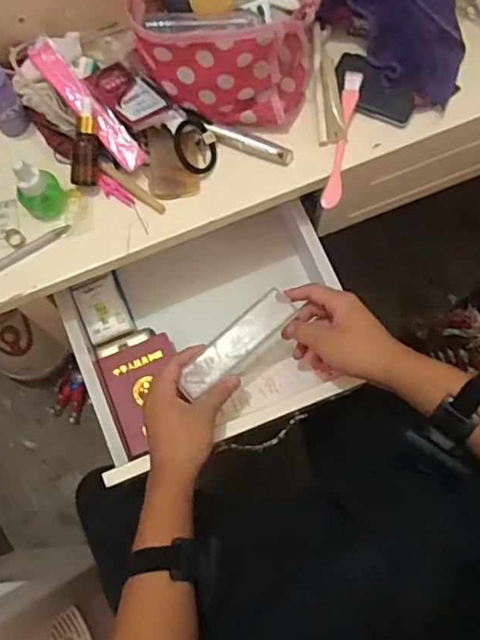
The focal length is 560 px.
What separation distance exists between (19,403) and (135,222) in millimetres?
795

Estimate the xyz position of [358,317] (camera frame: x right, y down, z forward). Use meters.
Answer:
(0.114, -0.002, 0.546)

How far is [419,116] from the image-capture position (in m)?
0.63

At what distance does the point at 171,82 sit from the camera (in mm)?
576

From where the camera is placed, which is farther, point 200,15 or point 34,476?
point 34,476

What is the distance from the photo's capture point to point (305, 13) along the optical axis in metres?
0.55

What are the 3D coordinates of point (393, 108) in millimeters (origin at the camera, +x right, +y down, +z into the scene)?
(164, -225, 623)

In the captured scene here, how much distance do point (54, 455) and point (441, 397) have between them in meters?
0.97

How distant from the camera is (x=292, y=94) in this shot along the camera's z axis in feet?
2.06

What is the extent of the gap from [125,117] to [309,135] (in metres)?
0.20

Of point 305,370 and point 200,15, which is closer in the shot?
point 200,15

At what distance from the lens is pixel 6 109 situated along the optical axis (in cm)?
57.9

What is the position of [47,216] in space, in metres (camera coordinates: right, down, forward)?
(-0.203, -0.109, 0.592)

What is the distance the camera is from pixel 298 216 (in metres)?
0.68

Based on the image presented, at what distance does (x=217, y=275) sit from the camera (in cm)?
72.6

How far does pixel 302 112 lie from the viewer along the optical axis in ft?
2.06

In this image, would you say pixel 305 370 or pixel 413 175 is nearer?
pixel 305 370

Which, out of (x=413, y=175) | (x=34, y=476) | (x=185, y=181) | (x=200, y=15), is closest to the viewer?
(x=200, y=15)

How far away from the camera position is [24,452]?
121.5 cm

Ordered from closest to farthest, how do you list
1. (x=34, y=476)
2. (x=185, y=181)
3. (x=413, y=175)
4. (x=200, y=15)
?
(x=200, y=15)
(x=185, y=181)
(x=413, y=175)
(x=34, y=476)

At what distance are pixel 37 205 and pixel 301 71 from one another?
12.35 inches

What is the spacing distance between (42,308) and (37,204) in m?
0.17

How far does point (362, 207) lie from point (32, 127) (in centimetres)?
45.4
